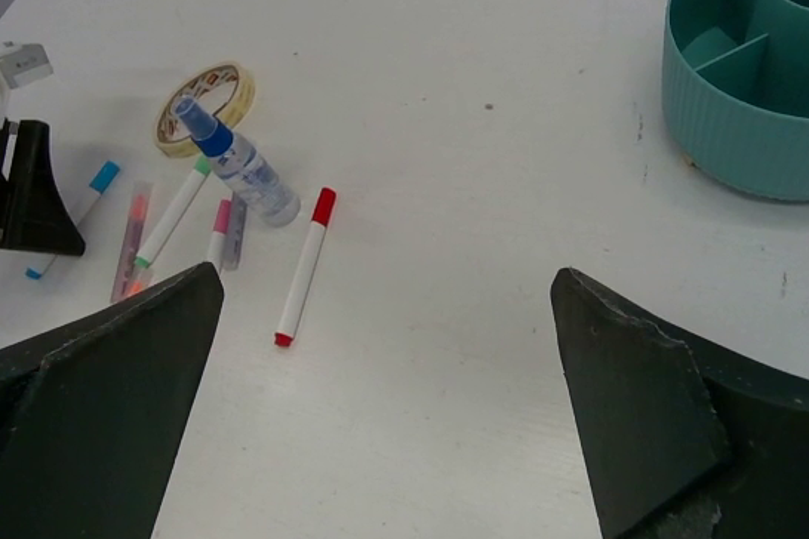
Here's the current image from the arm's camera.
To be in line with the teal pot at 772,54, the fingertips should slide 0.194 m to the right.
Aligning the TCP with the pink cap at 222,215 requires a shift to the left.
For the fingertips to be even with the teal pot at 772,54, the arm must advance 0.174 m.
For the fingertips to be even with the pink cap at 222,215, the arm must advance 0.212 m.
